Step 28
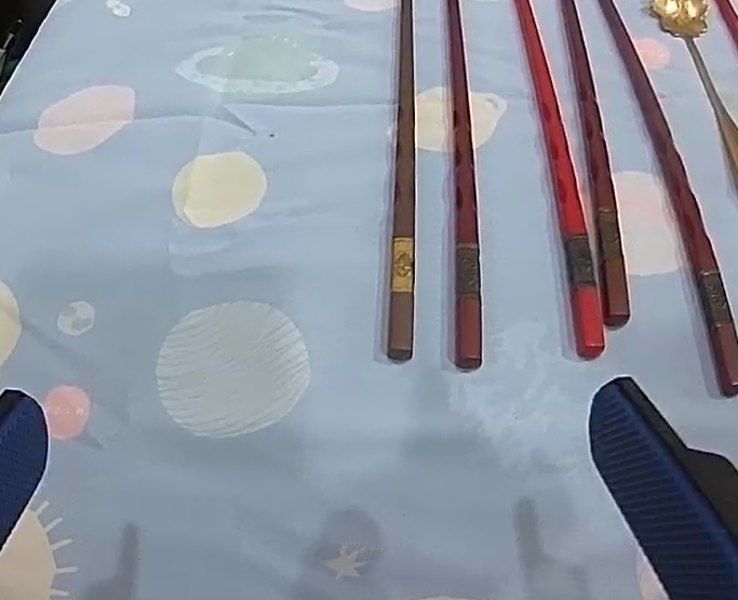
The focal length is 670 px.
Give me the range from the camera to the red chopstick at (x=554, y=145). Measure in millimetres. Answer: 225
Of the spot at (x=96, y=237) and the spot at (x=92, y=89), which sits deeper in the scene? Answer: spot at (x=92, y=89)
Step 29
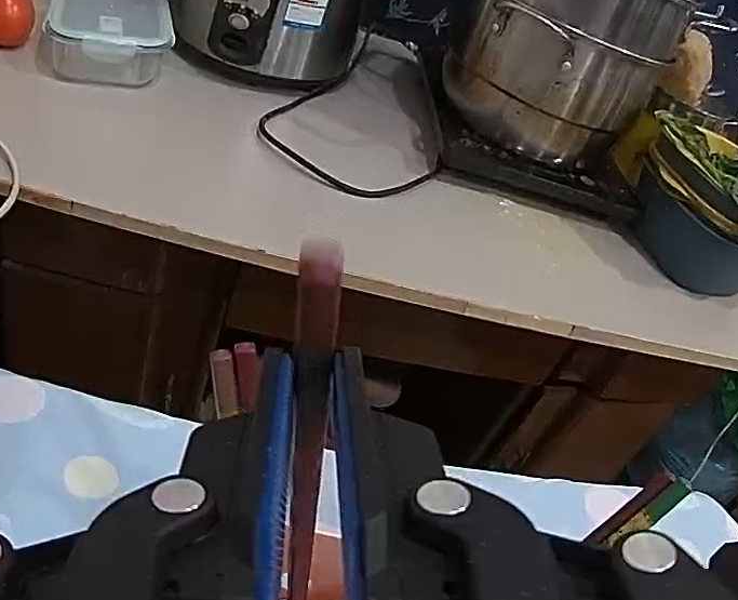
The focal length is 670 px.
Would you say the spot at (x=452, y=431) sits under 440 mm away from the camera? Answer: no
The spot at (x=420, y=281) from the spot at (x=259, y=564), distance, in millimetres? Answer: 533
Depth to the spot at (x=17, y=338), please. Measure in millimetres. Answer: 778
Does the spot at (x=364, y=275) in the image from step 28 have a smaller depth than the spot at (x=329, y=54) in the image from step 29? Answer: yes
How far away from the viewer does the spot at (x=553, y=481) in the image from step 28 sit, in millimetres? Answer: 174
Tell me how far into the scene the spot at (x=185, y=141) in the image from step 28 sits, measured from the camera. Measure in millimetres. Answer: 249
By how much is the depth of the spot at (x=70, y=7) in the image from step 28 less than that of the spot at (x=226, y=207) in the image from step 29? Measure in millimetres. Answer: 276
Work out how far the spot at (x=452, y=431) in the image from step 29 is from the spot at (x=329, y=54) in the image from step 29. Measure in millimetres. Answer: 623
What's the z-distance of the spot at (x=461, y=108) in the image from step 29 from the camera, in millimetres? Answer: 787
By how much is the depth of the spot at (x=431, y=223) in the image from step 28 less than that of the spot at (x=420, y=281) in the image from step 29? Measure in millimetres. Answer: 382
